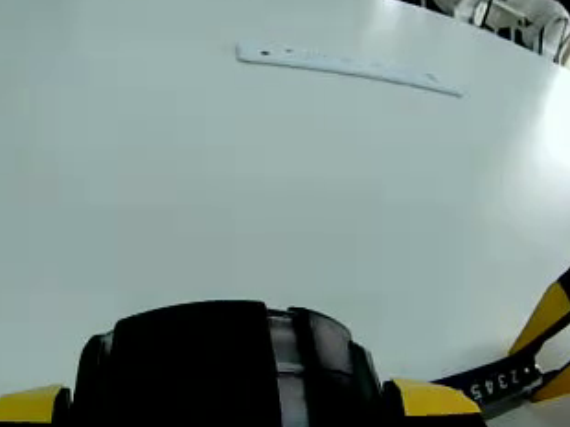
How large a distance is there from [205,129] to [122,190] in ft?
0.253

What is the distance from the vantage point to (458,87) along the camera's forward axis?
0.421 m

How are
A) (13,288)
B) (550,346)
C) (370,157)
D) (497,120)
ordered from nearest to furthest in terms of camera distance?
(13,288)
(550,346)
(370,157)
(497,120)

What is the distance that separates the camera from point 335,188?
23.8 cm

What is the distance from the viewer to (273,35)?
0.413 metres

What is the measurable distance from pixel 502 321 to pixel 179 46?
0.354m

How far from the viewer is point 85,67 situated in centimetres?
29.4

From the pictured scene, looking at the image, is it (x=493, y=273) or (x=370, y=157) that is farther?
(x=370, y=157)

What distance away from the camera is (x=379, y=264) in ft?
0.664

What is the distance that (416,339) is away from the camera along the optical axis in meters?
0.174

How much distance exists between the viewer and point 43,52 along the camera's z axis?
1.010 feet

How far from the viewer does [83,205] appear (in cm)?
18.9

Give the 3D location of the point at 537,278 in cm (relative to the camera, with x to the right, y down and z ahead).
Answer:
(16.8, 4.4, 21.7)

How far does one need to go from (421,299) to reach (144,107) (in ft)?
0.727

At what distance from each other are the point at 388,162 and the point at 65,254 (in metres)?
0.214

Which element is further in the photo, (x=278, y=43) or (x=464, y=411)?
(x=278, y=43)

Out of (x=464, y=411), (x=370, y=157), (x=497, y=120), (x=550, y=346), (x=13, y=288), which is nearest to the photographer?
(x=464, y=411)

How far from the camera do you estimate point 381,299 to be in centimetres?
18.7

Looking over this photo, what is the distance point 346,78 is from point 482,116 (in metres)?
0.157

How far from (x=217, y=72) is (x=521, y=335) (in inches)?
11.87

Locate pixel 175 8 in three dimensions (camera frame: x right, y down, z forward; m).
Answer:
(-0.137, -0.265, 0.441)

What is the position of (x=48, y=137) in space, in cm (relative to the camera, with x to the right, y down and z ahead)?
(-15.5, -5.0, 22.0)

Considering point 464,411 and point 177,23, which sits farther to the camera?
point 177,23
